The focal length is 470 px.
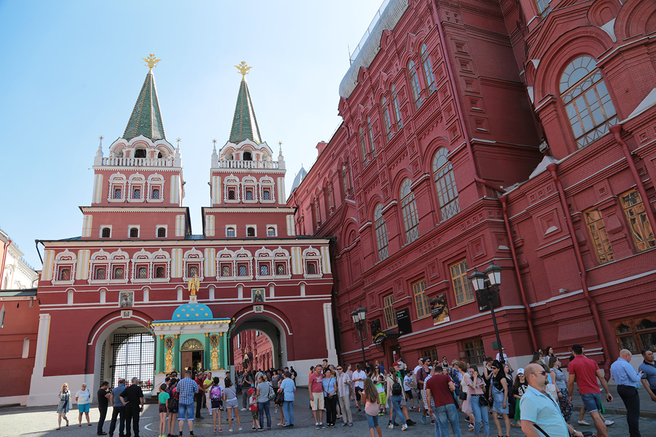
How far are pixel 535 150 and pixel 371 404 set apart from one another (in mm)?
15782

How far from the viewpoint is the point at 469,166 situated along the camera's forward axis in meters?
19.7

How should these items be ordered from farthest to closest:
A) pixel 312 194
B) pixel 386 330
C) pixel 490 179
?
pixel 312 194 → pixel 386 330 → pixel 490 179

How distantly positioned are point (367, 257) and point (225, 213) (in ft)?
40.5

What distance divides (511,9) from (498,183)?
9.68m

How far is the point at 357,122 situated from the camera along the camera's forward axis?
3059cm

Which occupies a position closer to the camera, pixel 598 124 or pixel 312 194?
pixel 598 124

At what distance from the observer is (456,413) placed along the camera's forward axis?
862 centimetres

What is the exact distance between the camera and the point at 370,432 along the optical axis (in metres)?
9.38

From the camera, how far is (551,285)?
16.6 m

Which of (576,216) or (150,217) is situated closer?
(576,216)

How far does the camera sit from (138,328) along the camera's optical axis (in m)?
34.6

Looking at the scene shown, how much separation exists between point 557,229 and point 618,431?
28.4 feet

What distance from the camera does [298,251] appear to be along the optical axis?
112 ft

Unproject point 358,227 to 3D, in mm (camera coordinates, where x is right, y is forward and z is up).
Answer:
(1968, 30531, -587)

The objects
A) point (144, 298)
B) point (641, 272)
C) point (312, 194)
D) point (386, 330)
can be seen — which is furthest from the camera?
point (312, 194)

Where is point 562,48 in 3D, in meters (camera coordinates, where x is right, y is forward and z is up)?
(8.69, 17.44, 6.30)

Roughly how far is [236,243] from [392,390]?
2288cm

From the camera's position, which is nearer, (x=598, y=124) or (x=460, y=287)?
(x=598, y=124)

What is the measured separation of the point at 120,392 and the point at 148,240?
2083 centimetres

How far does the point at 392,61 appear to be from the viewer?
26.5 m

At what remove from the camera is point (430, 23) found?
75.1ft

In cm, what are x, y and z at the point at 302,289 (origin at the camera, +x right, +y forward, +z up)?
(-178, 3338, -503)
